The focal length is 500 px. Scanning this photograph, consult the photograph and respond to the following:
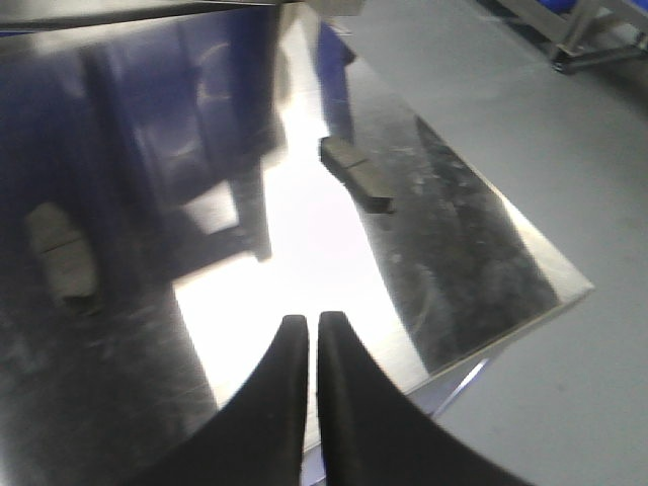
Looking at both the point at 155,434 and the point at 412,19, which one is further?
the point at 412,19

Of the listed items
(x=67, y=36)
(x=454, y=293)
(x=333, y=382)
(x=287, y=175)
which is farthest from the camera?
(x=67, y=36)

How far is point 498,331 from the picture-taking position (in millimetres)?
423

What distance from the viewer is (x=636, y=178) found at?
1.98 metres

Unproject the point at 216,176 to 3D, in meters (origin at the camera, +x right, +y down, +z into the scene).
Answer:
(-0.094, -0.043, 0.487)

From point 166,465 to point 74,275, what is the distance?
1.163ft

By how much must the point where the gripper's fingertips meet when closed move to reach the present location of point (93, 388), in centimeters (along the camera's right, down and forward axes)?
(-14.7, 8.2, 21.7)

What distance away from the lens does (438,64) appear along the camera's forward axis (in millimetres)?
2315

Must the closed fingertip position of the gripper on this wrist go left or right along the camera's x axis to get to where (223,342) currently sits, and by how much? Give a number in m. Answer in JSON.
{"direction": "left", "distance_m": 0.067}

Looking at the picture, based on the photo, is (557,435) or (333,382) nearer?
(333,382)

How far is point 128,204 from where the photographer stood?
0.45 m

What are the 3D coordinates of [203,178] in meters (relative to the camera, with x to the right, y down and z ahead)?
(-0.106, -0.041, 0.482)

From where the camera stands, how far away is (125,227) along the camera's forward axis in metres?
0.43

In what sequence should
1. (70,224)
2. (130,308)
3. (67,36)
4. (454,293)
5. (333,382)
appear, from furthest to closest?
(67,36) > (454,293) > (70,224) > (130,308) > (333,382)

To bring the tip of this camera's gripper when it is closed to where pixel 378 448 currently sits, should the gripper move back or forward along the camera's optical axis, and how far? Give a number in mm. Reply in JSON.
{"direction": "back", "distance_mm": 55}

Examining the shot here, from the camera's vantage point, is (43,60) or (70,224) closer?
(70,224)

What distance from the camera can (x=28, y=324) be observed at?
14.11 inches

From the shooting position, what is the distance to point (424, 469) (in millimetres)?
60

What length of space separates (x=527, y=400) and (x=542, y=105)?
141.6cm

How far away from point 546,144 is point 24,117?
6.469 feet

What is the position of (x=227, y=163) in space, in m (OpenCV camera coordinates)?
(-0.086, -0.058, 0.502)

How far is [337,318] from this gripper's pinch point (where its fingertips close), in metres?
0.01

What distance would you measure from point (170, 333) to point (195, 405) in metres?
0.06

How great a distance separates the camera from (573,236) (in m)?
1.70

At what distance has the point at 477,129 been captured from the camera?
2.03m

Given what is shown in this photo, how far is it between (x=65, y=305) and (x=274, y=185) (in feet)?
0.69

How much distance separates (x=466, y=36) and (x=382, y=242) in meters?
2.38
